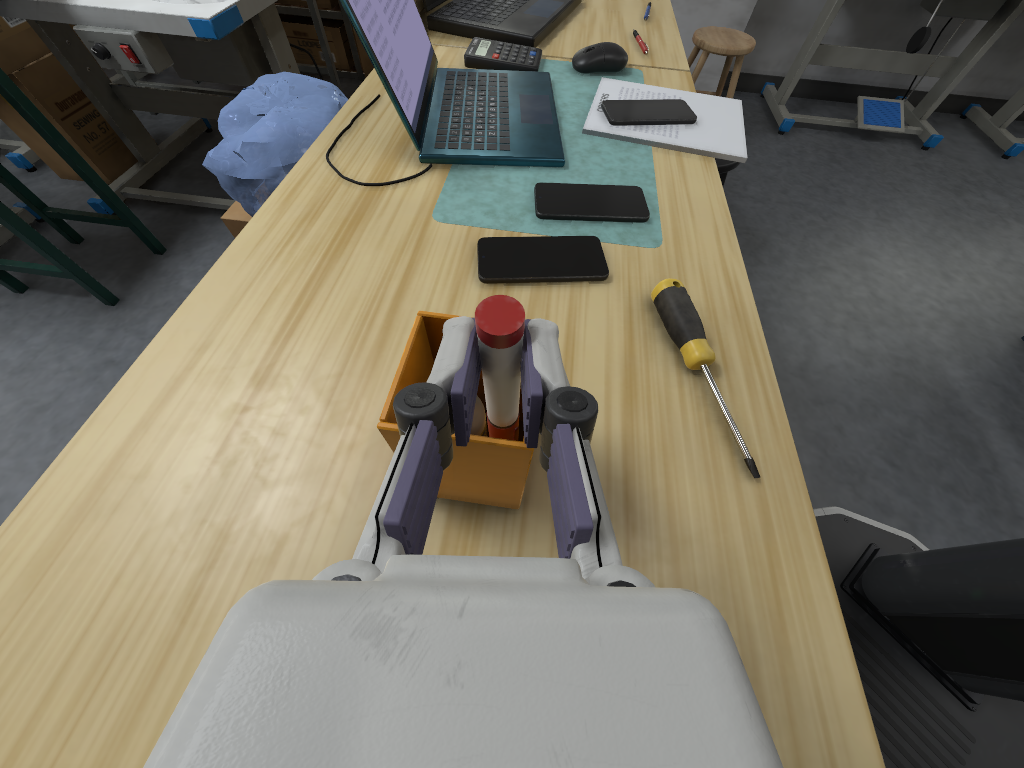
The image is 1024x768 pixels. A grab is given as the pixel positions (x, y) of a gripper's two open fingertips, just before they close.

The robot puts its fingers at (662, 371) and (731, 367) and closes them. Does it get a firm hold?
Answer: Yes

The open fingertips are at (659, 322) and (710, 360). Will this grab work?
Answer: No

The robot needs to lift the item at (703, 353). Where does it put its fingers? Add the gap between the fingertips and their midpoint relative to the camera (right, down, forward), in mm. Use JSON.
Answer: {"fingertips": [[656, 345], [711, 335]], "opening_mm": 63, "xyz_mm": [177, -45, 379]}

